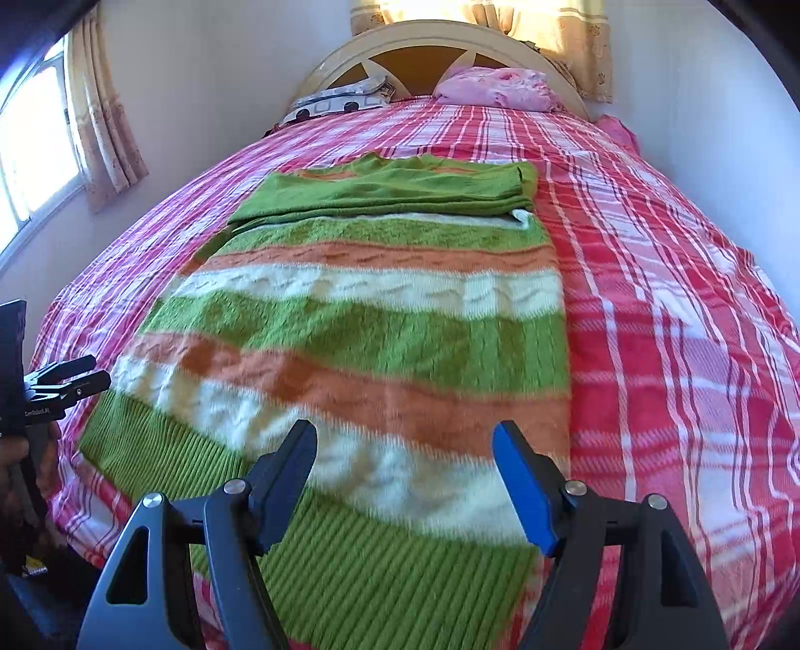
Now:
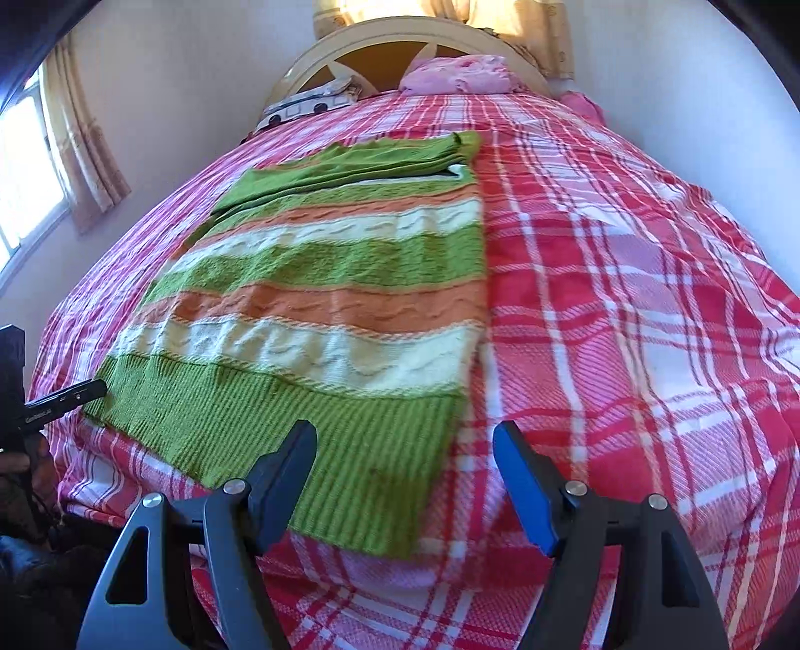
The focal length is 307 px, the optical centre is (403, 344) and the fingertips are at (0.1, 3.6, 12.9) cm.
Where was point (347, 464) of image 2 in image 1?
[412, 612]
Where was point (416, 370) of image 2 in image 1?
[490, 510]
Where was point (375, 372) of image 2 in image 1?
[440, 502]
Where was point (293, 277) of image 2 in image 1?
[333, 350]
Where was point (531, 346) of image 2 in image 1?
[606, 480]
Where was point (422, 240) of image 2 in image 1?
[496, 325]
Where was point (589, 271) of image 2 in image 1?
[665, 383]
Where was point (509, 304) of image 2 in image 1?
[591, 428]
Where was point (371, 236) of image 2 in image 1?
[433, 308]
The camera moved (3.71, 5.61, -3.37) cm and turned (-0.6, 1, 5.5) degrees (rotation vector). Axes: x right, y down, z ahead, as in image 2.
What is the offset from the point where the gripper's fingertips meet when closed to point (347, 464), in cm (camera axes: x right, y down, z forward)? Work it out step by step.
Match in image 1: (412, 612)
Lens distortion: too large to triangulate
Estimated depth ≈ 12.6 cm
Right of the camera ≈ -2.5 cm
Down from the camera ≈ 5.3 cm
From the fingertips = (right, down, depth) - fingertips = (-2.5, 5.3, 12.6) - (0.1, 3.6, 12.9) = (-2.6, 1.7, -0.3) cm
If I closed now, would that point be between the fingertips? maybe
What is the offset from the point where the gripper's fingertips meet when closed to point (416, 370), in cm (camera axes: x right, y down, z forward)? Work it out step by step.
Match in image 1: (490, 510)
Lens distortion: too large to triangulate
Estimated depth ≈ 15.3 cm
Right of the camera = (x - centre x) × depth / focal length = (416 - 403) × 15.3 / 307 = 0.6 cm
Down from the camera = (y - centre y) × depth / focal length = (370 - 344) × 15.3 / 307 = 1.3 cm
From the fingertips = (right, down, depth) - fingertips = (0.6, 1.3, 15.3) - (0.1, 3.6, 12.9) = (0.5, -2.3, 2.4) cm
If I closed now, would that point be between the fingertips? no
